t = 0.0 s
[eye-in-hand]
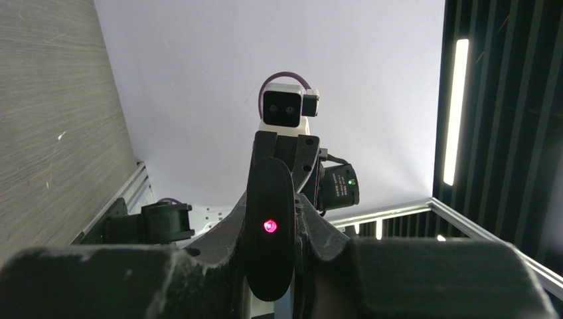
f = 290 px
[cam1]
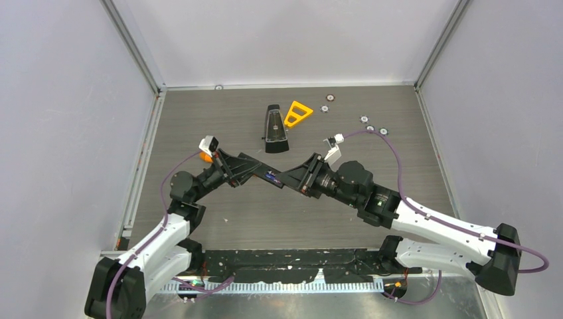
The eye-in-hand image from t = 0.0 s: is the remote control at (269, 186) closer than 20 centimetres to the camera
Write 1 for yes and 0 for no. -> 1
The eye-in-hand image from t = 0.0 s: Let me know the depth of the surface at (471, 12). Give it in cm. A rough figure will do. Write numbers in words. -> Two hundred nine centimetres.
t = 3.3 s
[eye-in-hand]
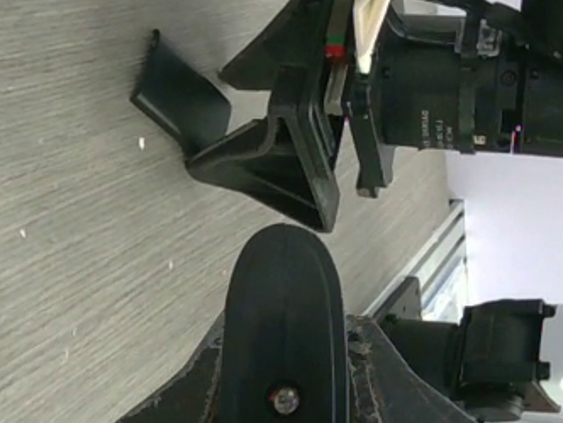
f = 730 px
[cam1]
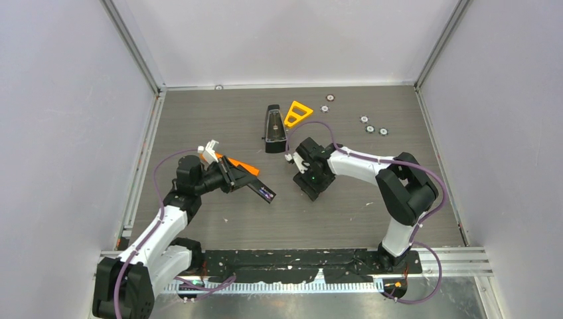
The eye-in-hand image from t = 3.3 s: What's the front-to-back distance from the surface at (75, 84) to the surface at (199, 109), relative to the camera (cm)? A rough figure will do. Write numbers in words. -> Seven centimetres.
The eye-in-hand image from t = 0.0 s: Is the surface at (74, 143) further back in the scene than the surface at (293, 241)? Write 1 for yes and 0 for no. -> 1
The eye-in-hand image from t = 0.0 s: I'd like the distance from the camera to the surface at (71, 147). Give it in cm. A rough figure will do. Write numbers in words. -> Forty-six centimetres.
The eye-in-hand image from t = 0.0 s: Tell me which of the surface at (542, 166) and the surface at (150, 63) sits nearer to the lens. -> The surface at (150, 63).
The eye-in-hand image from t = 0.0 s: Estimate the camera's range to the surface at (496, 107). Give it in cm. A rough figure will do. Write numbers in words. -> Two hundred six centimetres.
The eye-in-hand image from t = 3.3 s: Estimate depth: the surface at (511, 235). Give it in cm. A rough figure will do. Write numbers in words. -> Eighty-five centimetres.
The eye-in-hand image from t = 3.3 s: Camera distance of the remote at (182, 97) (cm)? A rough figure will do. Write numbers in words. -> Thirty-six centimetres.
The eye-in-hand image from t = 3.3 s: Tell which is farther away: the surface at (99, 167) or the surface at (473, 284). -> The surface at (473, 284).
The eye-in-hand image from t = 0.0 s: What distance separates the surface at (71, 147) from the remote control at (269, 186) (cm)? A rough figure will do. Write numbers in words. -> Fifty centimetres.
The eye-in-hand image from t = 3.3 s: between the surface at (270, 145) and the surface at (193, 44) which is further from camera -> The surface at (193, 44).
